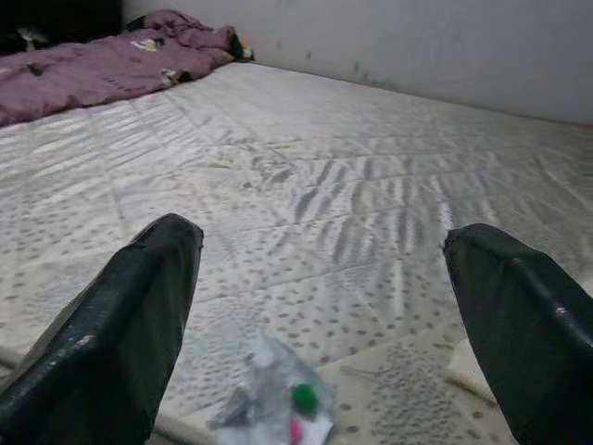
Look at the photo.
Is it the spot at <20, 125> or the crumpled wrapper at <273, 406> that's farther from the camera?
The spot at <20, 125>.

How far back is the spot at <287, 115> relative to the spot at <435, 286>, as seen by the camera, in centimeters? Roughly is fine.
48 centimeters.

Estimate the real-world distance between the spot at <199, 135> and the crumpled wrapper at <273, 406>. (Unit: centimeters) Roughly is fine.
56 centimeters.

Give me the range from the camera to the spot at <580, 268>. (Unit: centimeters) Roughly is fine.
49 centimeters.

